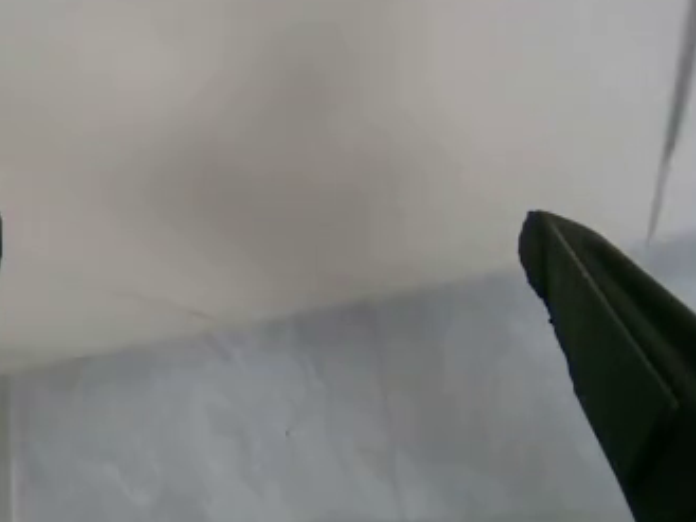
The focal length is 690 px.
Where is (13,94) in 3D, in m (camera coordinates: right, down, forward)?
(-0.107, -0.054, 0.205)

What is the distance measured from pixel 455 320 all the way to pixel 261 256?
393 mm

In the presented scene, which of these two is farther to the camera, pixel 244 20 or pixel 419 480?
pixel 419 480

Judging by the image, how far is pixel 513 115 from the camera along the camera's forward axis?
294mm

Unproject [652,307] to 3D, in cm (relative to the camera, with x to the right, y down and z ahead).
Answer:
(4.2, 0.6, 10.7)

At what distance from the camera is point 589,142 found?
0.335m

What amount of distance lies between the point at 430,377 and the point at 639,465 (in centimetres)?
67.8

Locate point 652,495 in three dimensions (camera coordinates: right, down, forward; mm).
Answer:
(39, 31, 100)

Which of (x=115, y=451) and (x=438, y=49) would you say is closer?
(x=438, y=49)

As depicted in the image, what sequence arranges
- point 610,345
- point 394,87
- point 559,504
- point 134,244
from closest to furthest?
point 610,345 < point 394,87 < point 134,244 < point 559,504

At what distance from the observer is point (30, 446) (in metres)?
0.933

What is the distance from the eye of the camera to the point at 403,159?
314 mm

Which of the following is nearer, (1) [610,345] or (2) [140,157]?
(1) [610,345]

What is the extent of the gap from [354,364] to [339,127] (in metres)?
0.552

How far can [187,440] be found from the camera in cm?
85.6

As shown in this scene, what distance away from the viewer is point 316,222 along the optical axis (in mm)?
372

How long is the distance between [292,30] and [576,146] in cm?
17.7

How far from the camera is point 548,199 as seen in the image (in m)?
0.401

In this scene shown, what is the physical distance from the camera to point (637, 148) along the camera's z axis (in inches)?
13.84

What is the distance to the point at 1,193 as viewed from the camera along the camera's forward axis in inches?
10.61

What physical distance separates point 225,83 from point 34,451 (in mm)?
878

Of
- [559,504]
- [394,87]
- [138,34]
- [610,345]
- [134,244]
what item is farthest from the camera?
[559,504]

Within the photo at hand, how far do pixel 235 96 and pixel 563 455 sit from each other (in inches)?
23.28
